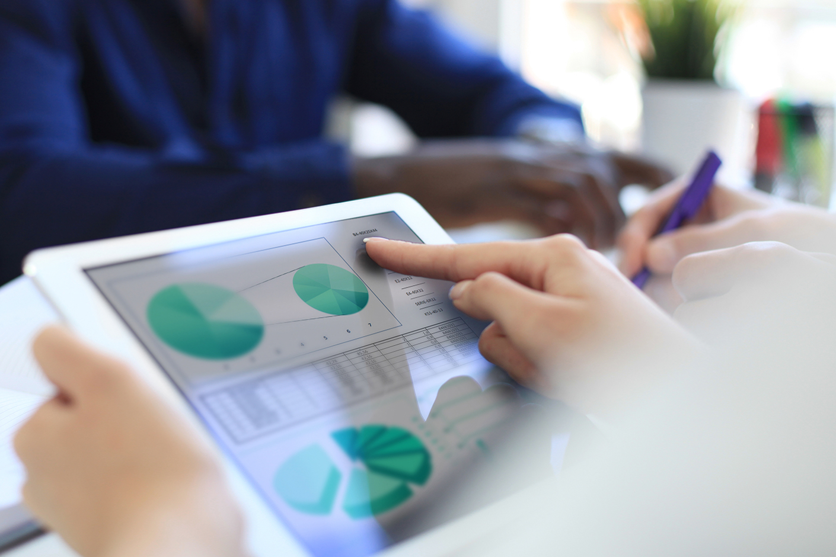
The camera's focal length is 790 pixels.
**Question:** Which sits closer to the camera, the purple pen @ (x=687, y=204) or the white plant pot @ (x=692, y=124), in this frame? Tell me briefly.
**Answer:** Should be the purple pen.

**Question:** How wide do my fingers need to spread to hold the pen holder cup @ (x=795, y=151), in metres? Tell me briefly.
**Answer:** About 0.075 metres across.

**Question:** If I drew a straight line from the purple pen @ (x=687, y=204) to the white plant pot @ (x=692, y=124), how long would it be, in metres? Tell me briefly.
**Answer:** Roughly 0.322 metres.

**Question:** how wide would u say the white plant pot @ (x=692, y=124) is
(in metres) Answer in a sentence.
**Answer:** I'd say 0.111 metres.

